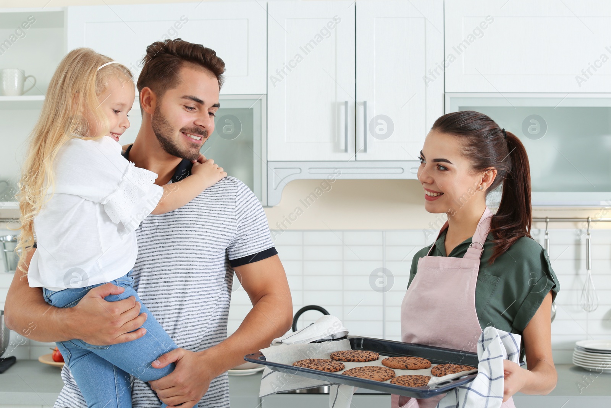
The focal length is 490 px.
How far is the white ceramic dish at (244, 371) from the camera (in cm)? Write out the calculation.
Opposite edges: (228, 373), (263, 369)
Actual span ~ 14.9 cm
Span in pixels = sqrt((263 - 228)**2 + (373 - 369)**2) = 35 px
Depth = focal length * actual span / span in pixels = 490 * 14.9 / 35 = 208.6 cm
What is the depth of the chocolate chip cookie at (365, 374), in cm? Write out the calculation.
Opposite edges: (346, 370), (395, 376)
Actual span ~ 9.3 cm
Span in pixels = sqrt((395 - 346)**2 + (376 - 370)**2) = 49 px
Depth = focal length * actual span / span in pixels = 490 * 9.3 / 49 = 93.0 cm
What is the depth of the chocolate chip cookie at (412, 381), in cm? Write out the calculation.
Opposite edges: (390, 379), (428, 381)
Actual span ~ 6.6 cm
Span in pixels = sqrt((428 - 390)**2 + (381 - 379)**2) = 38 px
Depth = focal length * actual span / span in pixels = 490 * 6.6 / 38 = 85.1 cm
